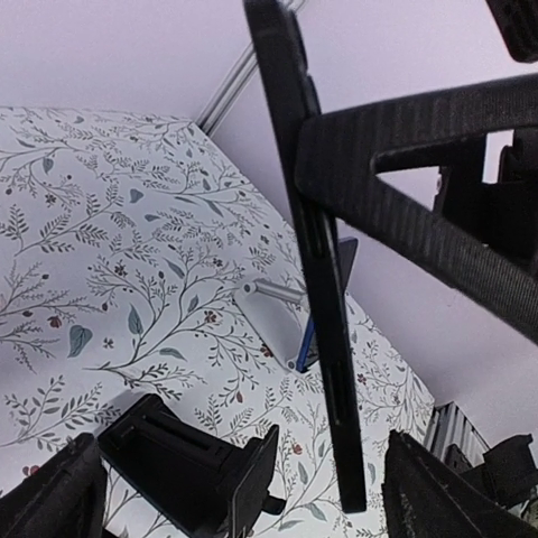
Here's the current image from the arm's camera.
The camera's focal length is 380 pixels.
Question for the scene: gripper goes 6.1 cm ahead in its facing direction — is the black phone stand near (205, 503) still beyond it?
Yes.
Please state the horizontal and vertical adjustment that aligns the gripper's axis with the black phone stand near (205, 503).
Left by 2.9 cm and down by 18.9 cm.
